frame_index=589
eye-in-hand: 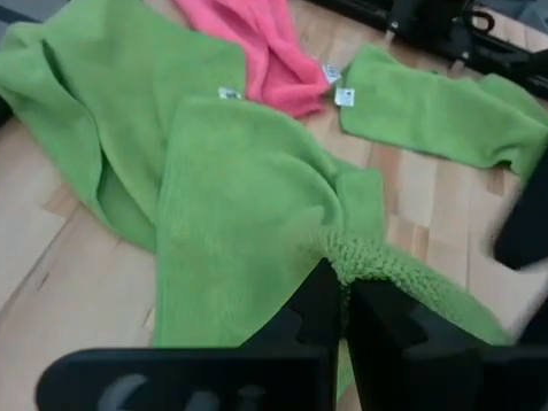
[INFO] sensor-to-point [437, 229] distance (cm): 37.1
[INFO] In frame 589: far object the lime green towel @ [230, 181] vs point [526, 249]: lime green towel @ [230, 181]
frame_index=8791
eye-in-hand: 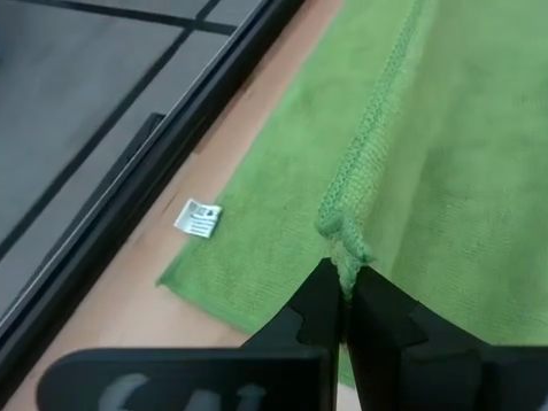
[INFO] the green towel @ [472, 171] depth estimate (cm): 19.1
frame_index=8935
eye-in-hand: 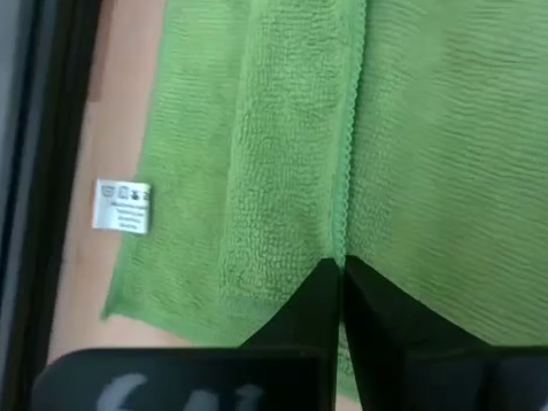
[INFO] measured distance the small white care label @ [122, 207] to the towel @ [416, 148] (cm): 12.1
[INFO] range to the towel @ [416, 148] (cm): 11.0
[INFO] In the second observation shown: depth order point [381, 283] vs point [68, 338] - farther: point [68, 338]
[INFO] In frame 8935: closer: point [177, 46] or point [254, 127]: point [254, 127]
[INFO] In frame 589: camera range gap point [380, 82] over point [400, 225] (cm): 7.3
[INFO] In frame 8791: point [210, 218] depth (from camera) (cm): 23.5
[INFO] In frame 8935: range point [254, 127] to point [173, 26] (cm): 6.1
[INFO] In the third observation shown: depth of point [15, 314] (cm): 17.5
